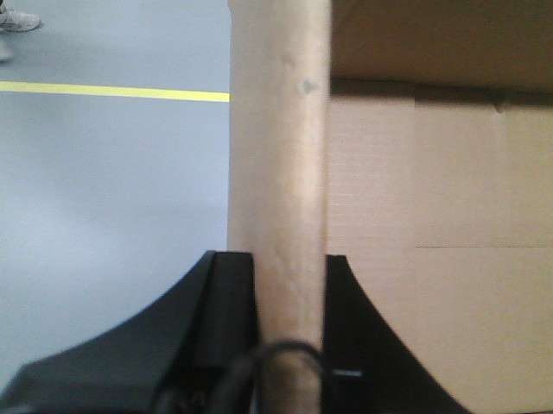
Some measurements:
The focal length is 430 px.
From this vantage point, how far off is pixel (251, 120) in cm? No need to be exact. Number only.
13
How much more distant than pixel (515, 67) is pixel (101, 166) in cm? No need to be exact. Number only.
113
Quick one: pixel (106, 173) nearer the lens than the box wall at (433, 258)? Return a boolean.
False
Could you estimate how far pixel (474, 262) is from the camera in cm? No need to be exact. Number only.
33
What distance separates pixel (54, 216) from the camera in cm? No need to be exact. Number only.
136
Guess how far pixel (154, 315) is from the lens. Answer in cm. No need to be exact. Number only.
8
